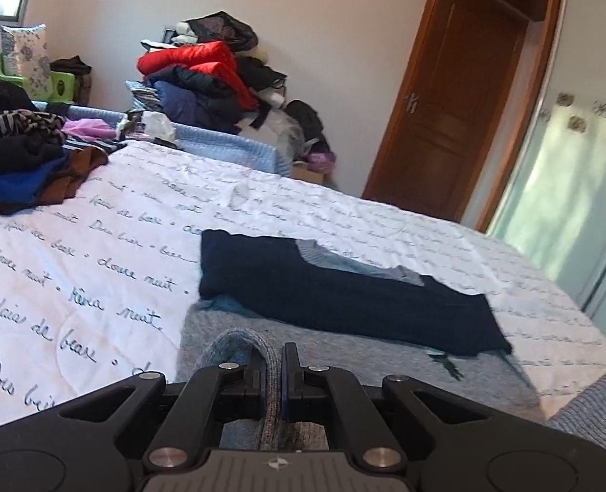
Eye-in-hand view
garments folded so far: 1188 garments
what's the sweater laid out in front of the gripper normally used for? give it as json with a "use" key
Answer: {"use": "wearing on the upper body to keep warm"}
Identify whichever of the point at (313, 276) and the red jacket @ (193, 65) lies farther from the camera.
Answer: Of the two, the point at (313, 276) and the red jacket @ (193, 65), the farther is the red jacket @ (193, 65).
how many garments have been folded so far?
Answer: 1188 garments have been folded so far.
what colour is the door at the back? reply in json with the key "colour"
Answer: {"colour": "brown"}
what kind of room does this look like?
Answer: it looks like a bedroom, with clothes spread out on a bed.
